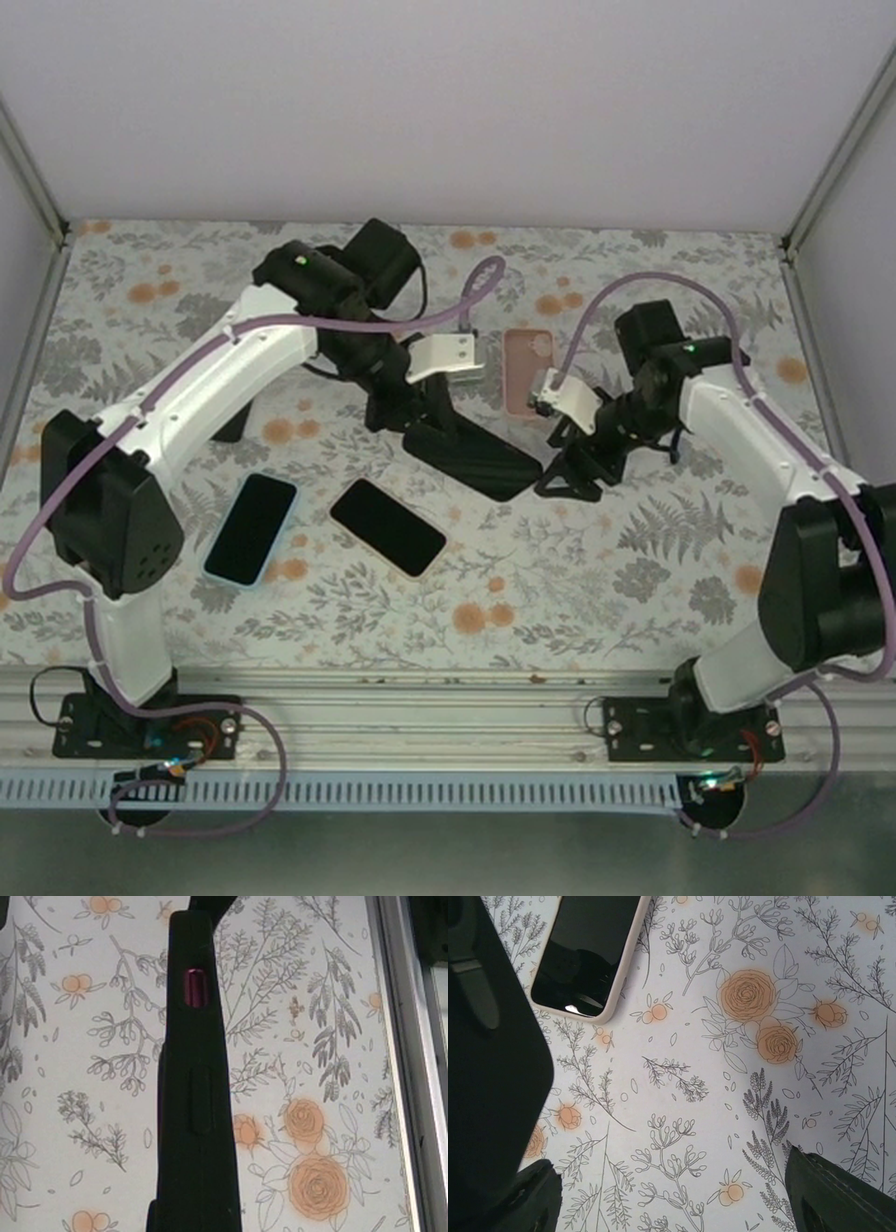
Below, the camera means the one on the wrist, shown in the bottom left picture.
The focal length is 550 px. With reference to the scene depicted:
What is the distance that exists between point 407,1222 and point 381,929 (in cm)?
20.3

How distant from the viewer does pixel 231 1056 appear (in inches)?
13.41

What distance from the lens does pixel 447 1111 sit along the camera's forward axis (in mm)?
376

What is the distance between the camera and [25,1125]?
0.957 ft

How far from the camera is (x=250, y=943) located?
1.207 ft

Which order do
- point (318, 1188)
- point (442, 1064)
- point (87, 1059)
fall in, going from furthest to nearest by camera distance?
point (442, 1064) → point (318, 1188) → point (87, 1059)

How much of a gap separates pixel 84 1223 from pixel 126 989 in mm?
139

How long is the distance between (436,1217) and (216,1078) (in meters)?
0.300

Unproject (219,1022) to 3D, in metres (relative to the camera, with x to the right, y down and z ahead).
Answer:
(-0.001, -0.009, 0.114)

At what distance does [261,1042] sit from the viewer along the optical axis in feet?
1.147

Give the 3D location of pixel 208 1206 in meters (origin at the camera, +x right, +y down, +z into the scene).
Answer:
(-0.002, 0.020, 0.078)

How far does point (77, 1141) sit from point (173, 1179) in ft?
0.756

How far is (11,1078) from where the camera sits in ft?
0.973

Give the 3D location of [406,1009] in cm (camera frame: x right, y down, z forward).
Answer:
(12.4, -3.7, 38.8)

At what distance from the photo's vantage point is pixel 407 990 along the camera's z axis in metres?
0.392

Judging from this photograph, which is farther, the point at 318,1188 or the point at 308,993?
the point at 308,993

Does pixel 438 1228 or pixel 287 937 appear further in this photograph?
pixel 287 937

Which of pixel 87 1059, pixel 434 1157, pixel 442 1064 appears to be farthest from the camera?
pixel 442 1064

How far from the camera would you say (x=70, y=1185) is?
290 millimetres

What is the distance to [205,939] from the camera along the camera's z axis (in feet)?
0.468

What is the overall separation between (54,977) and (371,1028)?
0.208 metres

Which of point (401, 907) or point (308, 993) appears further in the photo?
point (401, 907)

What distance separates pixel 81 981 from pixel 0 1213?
14.0cm
